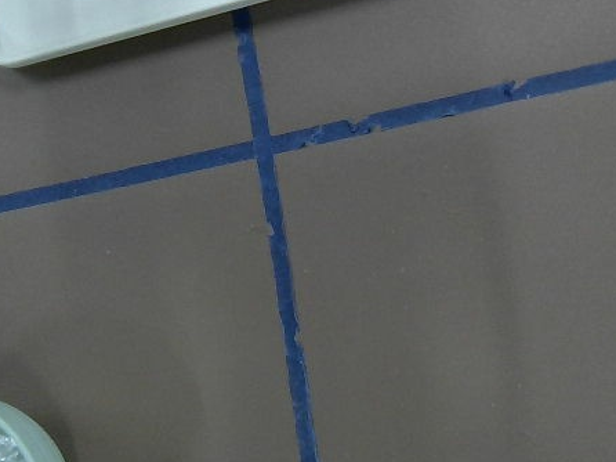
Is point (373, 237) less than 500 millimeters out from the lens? Yes.
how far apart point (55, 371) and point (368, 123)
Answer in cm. Approximately 22.6 centimeters.
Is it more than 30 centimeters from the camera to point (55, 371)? Yes.
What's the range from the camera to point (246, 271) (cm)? Approximately 34.7 centimeters.
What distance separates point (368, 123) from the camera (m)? Approximately 0.339 meters.
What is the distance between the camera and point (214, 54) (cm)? Approximately 36.2 centimeters.
